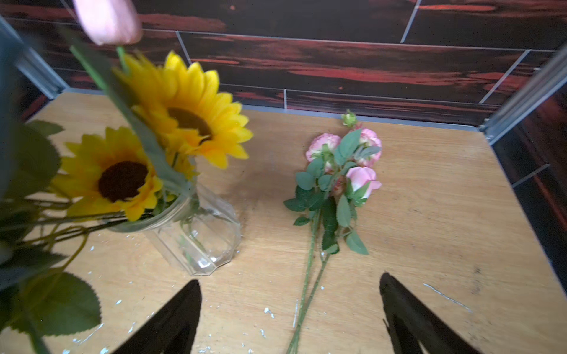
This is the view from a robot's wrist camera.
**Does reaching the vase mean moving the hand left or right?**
left

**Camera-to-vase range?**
24.5 cm

